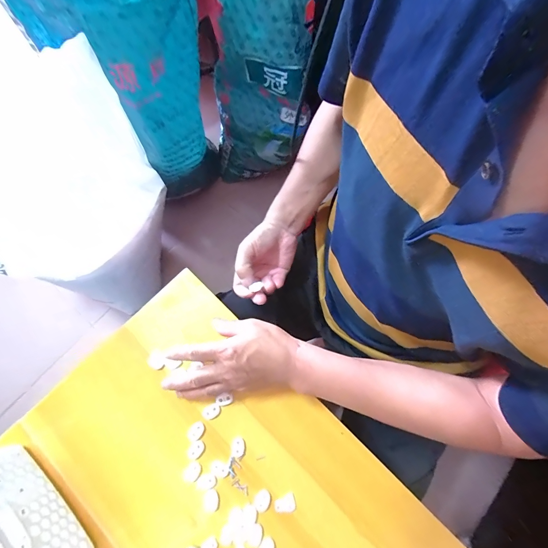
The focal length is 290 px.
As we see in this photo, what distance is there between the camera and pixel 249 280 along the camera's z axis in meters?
0.408

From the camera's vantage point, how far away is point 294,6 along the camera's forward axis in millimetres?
575

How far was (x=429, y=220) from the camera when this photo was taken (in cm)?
22.7

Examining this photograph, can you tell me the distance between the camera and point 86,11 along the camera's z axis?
44.8cm

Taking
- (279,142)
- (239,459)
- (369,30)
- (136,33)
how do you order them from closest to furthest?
1. (369,30)
2. (239,459)
3. (136,33)
4. (279,142)

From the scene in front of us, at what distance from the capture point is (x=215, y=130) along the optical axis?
45.16 inches

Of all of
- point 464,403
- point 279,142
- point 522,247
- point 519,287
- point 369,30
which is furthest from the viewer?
point 279,142

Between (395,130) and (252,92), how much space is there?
65.5 cm

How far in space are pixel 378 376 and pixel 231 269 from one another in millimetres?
866

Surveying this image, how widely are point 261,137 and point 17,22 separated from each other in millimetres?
529

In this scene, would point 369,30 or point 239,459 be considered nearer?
point 369,30

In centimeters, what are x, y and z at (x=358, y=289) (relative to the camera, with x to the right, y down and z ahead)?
(10.7, 2.0, 36.8)

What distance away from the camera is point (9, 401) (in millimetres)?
1115

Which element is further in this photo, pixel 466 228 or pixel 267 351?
pixel 267 351

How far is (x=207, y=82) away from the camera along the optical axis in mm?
1027

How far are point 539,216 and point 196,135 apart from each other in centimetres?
74.8

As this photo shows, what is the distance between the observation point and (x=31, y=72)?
1.985 ft

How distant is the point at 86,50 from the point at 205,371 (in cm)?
54.4

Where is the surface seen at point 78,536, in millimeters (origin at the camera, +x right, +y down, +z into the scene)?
(-229, 307, 336)

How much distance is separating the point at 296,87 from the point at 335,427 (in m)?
0.712

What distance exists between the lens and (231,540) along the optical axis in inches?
13.75

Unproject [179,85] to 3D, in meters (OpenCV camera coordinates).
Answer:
(-0.202, -0.403, 0.623)

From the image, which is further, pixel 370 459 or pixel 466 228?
pixel 370 459
